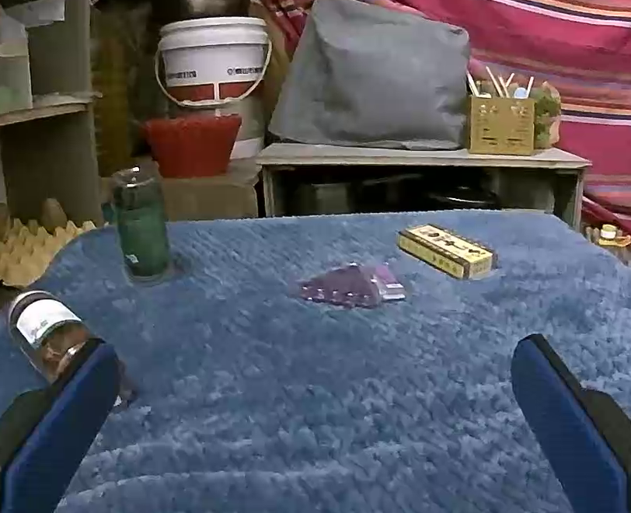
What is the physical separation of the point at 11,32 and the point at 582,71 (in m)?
1.564

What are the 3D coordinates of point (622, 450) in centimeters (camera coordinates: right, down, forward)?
(5.4, 3.6, 6.8)

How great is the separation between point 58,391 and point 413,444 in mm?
242

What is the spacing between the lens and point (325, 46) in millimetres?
1050

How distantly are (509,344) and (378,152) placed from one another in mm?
740

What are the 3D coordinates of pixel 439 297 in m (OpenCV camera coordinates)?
(0.125, 0.043, 0.477)

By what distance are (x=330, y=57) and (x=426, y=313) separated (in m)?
0.801

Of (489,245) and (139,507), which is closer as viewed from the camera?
(139,507)

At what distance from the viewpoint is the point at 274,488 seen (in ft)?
0.816

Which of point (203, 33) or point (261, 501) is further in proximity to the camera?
point (203, 33)

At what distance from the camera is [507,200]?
1.152 metres

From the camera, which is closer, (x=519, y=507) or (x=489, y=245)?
(x=519, y=507)

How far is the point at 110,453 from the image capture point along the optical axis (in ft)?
0.870

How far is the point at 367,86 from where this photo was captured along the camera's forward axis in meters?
1.055

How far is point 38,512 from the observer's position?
6.8cm

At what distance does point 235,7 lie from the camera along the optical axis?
1.143 meters

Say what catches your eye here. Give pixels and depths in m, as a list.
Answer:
- purple wrapper (352,287): 0.492 m
- yellow box (444,251): 0.541 m
- small brown jar (50,335): 0.319 m
- green bottle (138,223): 0.486 m
- side table (422,163): 0.988 m
- blue blanket-covered table (312,451): 0.280 m

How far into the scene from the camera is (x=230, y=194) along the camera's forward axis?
0.935 m
